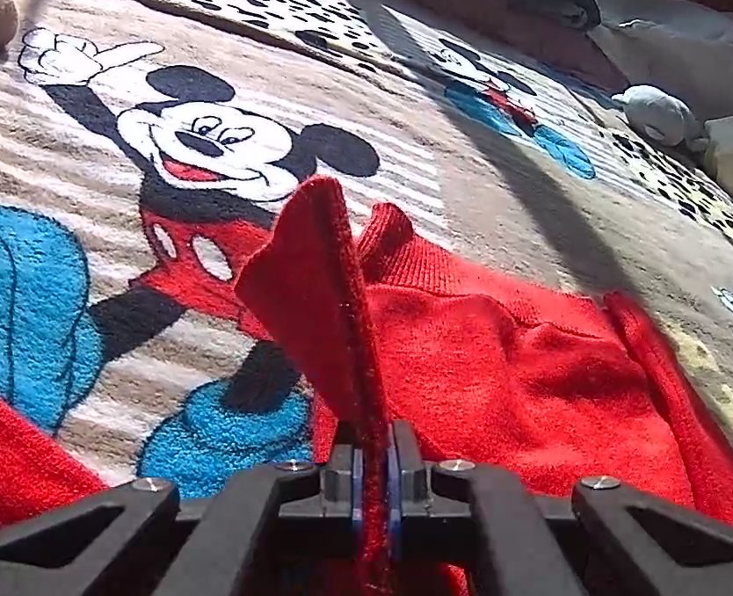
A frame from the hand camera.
Input: How far is the spot at [39, 173] from me, looking through this camera? Use a full sentence.
Output: The range from the camera to the spot at [39, 173] is 10.4 inches.
Input: Estimate the camera's range to the spot at [80, 67]. Use a full sentence.
Output: The camera sees the spot at [80, 67] at a depth of 14.4 inches.
Input: Estimate the distance between the camera and the spot at [0, 47]. Use a full sentence.
Output: The spot at [0, 47] sits 13.4 inches from the camera.
Input: distance between the spot at [379, 60] and the spot at [141, 295]? Use a full sentence.
Output: The spot at [379, 60] and the spot at [141, 295] sit about 18.8 inches from each other.
Input: Give me the range from the camera to the spot at [141, 295]. Use a full sentence.
Output: The spot at [141, 295] lies at roughly 9.1 inches from the camera.
Input: 50 inches: is the spot at [379, 60] farther than that from the camera?
Output: No
Input: Determine whether the spot at [164, 22] is positioned at a distance of less than 40 inches from the camera.
Output: Yes
Input: The spot at [80, 67] is how far from the spot at [561, 518]? Use a full sentence.
Output: From the spot at [561, 518] to the spot at [80, 67] it is 15.2 inches.
